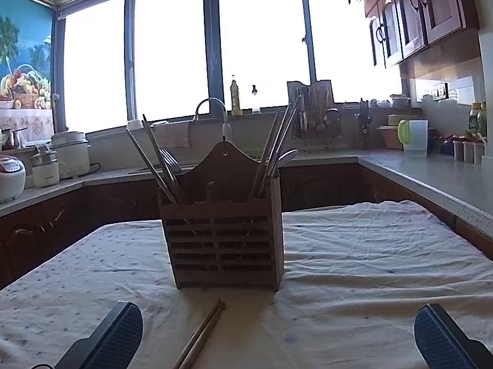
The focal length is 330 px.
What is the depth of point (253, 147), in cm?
199.2
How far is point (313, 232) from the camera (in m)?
0.607
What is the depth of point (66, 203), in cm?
140.4
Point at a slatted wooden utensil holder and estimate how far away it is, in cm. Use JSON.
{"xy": [223, 238], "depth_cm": 39.6}
